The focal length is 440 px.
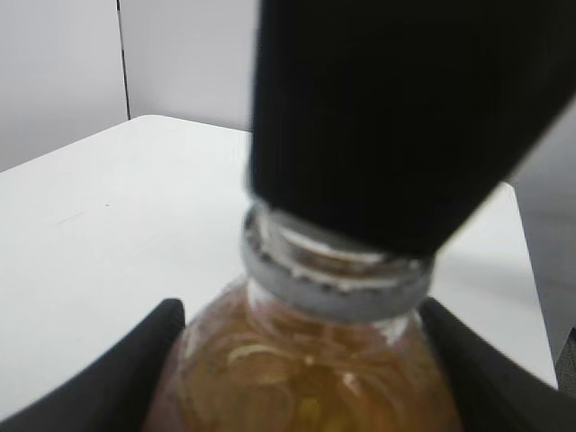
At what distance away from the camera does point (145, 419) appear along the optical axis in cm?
9.0

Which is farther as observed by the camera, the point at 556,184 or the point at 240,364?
the point at 556,184

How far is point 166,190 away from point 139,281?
6.49 inches

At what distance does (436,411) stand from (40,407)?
0.234 ft

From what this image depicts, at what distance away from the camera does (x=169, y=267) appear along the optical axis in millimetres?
375

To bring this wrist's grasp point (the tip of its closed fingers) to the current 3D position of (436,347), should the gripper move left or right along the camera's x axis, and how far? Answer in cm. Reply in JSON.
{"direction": "right", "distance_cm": 3.0}

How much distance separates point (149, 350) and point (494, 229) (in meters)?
0.439

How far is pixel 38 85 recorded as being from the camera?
1.920 feet

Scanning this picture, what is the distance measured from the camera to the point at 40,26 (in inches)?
22.24

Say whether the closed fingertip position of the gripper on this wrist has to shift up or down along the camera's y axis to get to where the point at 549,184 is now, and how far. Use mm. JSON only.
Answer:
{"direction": "up", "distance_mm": 57}

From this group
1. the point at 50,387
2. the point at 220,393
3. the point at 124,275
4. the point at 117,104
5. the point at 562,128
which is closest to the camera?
the point at 220,393

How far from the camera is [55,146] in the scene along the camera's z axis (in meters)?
0.638

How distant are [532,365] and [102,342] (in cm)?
28.8

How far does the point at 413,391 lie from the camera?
0.275ft

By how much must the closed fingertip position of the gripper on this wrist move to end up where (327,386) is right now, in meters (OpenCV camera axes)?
(0.004, -0.003, -0.043)

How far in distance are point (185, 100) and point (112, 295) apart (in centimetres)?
43.1

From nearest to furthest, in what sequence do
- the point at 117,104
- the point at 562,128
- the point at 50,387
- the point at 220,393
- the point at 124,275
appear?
the point at 220,393 < the point at 50,387 < the point at 124,275 < the point at 562,128 < the point at 117,104

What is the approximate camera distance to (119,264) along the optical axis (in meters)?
0.377

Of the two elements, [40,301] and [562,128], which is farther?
[562,128]

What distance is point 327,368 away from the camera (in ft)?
0.256

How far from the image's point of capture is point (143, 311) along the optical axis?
12.86 inches

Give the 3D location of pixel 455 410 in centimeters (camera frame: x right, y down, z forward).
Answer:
(3.3, 4.2, 8.9)

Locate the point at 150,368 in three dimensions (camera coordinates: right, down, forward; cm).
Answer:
(-2.9, 3.5, 9.3)

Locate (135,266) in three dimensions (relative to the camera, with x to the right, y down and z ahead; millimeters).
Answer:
(-129, 55, 374)

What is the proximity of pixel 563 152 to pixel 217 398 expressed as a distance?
58.8 cm

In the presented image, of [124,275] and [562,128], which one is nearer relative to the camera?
[124,275]

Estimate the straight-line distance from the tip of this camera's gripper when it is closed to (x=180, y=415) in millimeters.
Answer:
47
